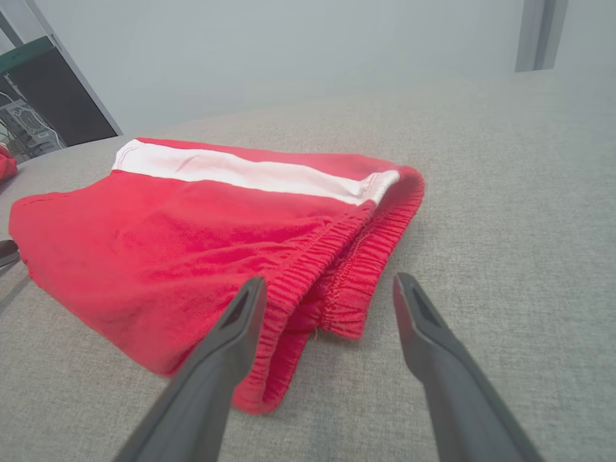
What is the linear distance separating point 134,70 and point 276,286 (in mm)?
801

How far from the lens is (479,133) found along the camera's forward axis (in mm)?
237

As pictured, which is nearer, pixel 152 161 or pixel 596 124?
pixel 596 124

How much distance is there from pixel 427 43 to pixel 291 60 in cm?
25.6

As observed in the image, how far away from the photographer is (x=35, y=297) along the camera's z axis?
22.8 centimetres

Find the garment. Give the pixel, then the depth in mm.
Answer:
[185, 237], 185 mm

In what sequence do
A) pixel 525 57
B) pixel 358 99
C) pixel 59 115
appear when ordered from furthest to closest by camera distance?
pixel 59 115 → pixel 525 57 → pixel 358 99

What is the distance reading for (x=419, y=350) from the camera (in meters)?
0.075

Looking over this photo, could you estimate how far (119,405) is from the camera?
15.4 centimetres

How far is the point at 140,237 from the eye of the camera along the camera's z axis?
0.202 m

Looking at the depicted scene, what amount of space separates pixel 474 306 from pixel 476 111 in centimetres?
20.2

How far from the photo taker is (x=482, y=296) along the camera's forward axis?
141 millimetres

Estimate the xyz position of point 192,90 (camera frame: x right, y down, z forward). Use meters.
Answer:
(-0.258, -0.317, 0.718)

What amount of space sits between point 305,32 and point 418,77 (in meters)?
0.228

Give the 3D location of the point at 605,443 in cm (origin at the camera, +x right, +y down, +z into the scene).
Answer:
(9.9, 7.1, 9.6)

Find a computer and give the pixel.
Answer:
[24,121]

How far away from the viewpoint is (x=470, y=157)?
21.6 centimetres

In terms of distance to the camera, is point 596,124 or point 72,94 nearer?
point 596,124

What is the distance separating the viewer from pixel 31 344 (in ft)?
0.655
